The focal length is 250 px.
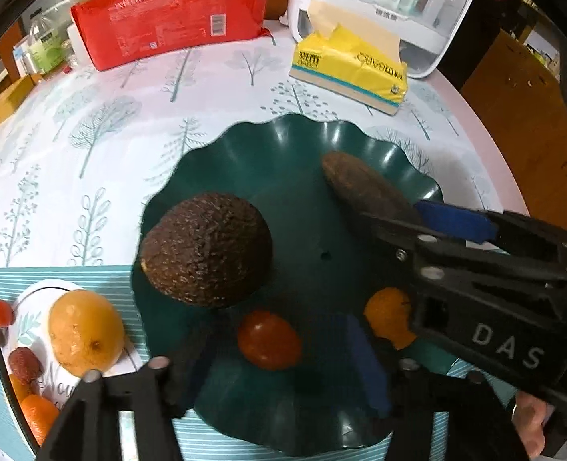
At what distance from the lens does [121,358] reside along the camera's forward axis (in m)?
0.12

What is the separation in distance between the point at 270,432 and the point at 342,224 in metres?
0.14

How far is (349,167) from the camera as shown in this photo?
0.16 meters

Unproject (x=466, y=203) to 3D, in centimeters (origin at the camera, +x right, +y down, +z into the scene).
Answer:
(20.2, -3.5, 21.7)

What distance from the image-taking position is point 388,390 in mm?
58

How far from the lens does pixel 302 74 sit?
9.83 inches

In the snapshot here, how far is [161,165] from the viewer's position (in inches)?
7.28

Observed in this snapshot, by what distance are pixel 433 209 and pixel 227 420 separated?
0.17 meters

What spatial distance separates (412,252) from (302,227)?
94 millimetres

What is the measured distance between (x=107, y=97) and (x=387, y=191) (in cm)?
33.6

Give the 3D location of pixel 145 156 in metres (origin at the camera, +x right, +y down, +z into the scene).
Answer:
(-0.122, -0.068, 0.187)

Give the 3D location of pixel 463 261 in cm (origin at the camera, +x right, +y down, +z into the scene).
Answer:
(5.7, 0.8, 6.3)

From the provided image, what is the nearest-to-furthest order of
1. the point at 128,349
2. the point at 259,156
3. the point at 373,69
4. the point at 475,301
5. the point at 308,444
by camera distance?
the point at 475,301, the point at 308,444, the point at 128,349, the point at 259,156, the point at 373,69

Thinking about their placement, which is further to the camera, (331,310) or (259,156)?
(259,156)

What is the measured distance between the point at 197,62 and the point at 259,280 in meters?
0.31

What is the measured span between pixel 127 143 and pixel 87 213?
0.255 ft

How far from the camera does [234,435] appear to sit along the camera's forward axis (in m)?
0.09

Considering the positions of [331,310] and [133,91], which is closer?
[331,310]

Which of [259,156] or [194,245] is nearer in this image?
[194,245]

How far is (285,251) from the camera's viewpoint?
0.16m

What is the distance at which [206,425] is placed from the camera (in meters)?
0.11

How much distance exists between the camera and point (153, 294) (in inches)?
4.72

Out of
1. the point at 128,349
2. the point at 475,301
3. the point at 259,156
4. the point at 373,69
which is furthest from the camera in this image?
the point at 373,69
